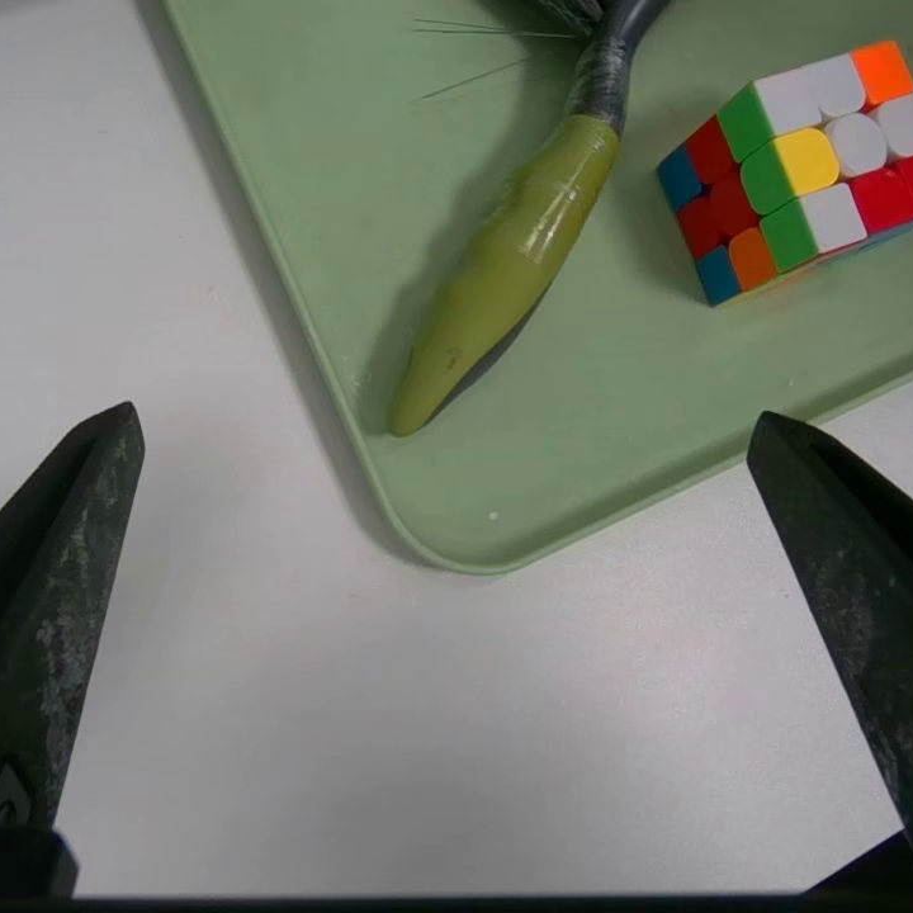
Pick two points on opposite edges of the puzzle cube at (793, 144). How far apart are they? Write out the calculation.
Real size ≈ 5.6 cm
Edges: (766, 77), (837, 255)
Apparent size = √((837 − 766)² + (255 − 77)²) = 192 px
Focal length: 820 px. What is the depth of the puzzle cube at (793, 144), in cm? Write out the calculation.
Depth = focal length × real size / apparent size = 820 × 5.6 / 192 = 23.9 cm
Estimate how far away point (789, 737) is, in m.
0.278
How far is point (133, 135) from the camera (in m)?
0.259
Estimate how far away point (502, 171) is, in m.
0.278
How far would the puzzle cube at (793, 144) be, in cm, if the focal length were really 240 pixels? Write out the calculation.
Depth = focal length × real size / apparent size = 240 × 5.6 / 192 = 7.0 cm
